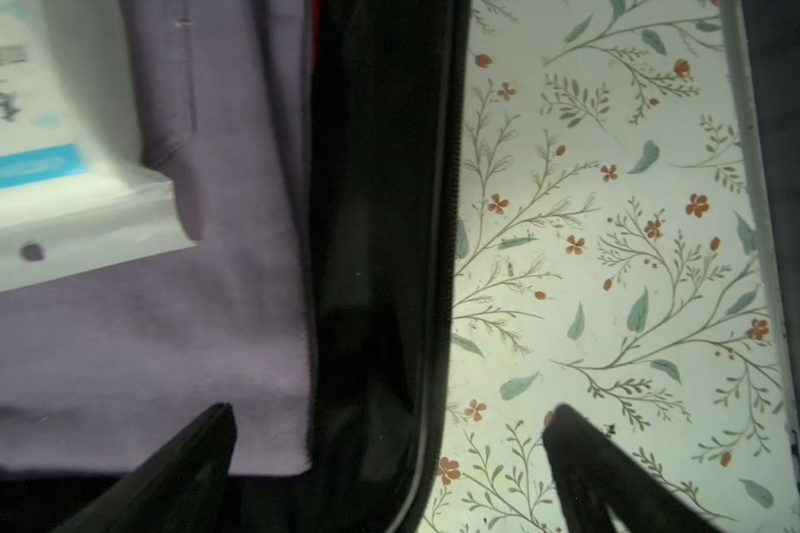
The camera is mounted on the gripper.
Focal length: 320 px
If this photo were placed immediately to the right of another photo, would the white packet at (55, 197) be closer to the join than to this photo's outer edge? Yes.
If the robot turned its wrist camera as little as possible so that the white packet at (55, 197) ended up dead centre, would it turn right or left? Left.
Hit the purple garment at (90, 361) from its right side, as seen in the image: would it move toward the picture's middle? No.
